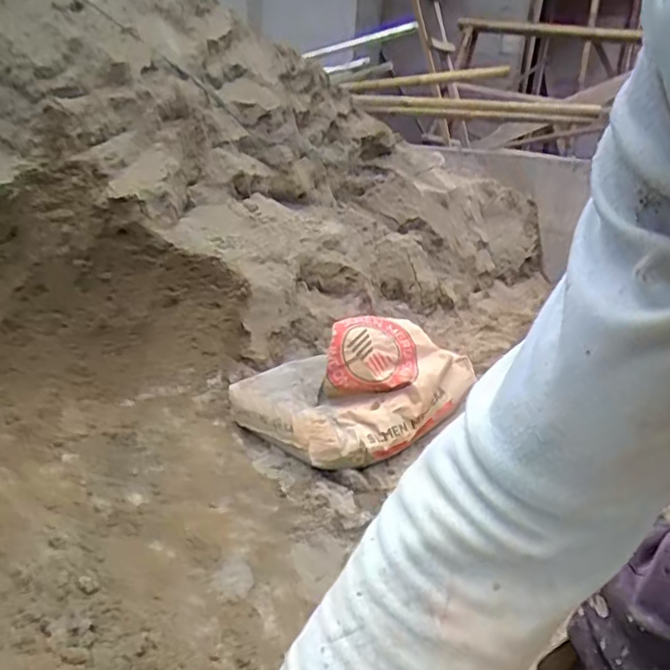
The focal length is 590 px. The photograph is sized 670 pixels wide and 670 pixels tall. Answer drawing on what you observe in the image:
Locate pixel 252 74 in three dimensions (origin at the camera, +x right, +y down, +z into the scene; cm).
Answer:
(-27.6, -86.9, 196.3)

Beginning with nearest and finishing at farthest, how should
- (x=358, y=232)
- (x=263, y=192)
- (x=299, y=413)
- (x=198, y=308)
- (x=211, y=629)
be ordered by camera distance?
(x=211, y=629) → (x=299, y=413) → (x=198, y=308) → (x=263, y=192) → (x=358, y=232)

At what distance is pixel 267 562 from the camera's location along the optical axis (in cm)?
106.0

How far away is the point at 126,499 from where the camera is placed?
1.140m

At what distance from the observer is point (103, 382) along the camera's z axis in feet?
4.979

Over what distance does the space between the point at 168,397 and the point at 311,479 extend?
47.9 centimetres

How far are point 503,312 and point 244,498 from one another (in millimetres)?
1552

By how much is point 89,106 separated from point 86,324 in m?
0.536

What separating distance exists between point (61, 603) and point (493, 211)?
2.282 metres

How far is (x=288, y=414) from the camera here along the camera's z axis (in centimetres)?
124.4

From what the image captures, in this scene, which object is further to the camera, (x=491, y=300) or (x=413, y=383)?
(x=491, y=300)

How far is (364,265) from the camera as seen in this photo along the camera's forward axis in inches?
79.17

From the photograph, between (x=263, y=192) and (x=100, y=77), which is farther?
(x=263, y=192)

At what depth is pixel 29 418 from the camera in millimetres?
1332

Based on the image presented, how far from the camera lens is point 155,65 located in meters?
1.477

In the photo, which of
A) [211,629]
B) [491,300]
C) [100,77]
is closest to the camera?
[211,629]

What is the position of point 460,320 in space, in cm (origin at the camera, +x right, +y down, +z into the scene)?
(47.0, -5.6, 220.7)

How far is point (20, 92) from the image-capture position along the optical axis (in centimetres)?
133.3

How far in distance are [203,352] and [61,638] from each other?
0.820 meters

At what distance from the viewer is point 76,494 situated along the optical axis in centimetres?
116.1

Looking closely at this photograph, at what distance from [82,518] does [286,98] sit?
1529 millimetres

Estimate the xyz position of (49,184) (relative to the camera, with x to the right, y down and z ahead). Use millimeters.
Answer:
(-688, -362, 1419)
